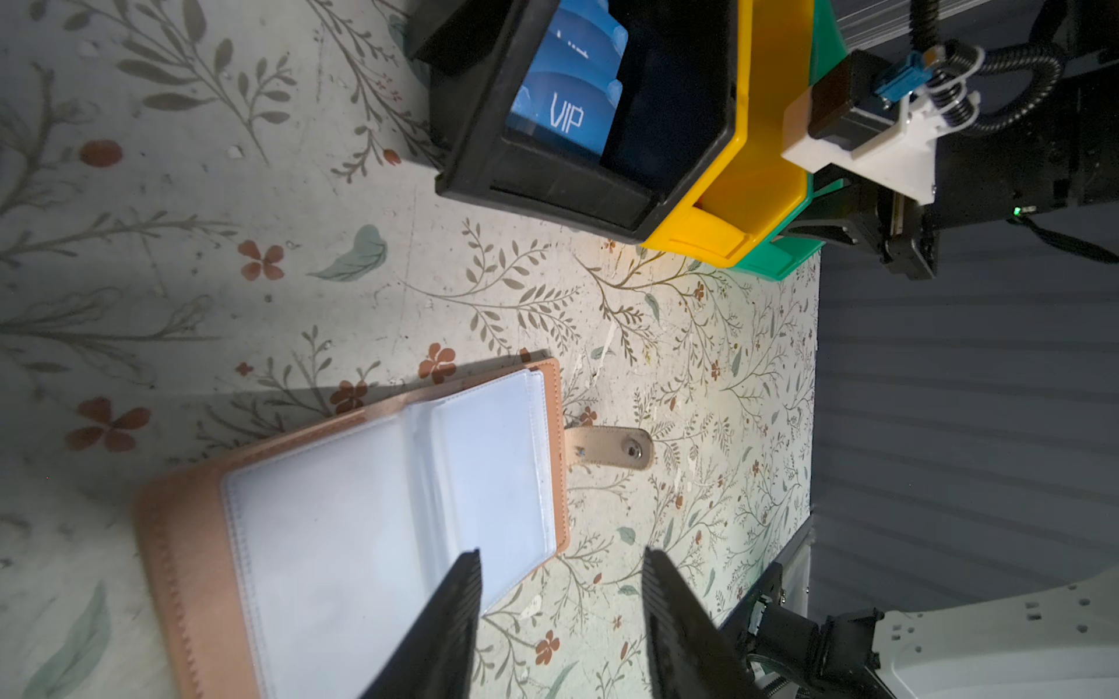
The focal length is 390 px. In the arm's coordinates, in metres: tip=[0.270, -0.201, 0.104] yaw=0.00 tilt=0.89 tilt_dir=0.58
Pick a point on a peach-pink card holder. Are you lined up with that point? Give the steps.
Peach-pink card holder: pixel (363, 533)
Spot straight below the gripper: (406, 484)
Gap right in the image: about -0.014 m
Gap up in the image: about -0.015 m
Image right, in the arm's axes = (cos(yaw), sin(yaw)) = (cos(0.00), sin(0.00)) = (1.000, 0.000)
Image up, in the arm's axes = (-sin(yaw), cos(yaw)) = (0.000, 1.000)
Move = gap right * image right + gap up * image up = -0.014 * (1.000, 0.000) + (-0.015) * (0.000, 1.000) = (-0.014, -0.015) m
Goal = tip + move = (0.270, -0.201) + (-0.014, -0.015) = (0.256, -0.216) m
Length of the move = sqrt((-0.014)^2 + (-0.015)^2) = 0.021 m
Lined up (within 0.02 m)? 0.021 >= 0.02, so no
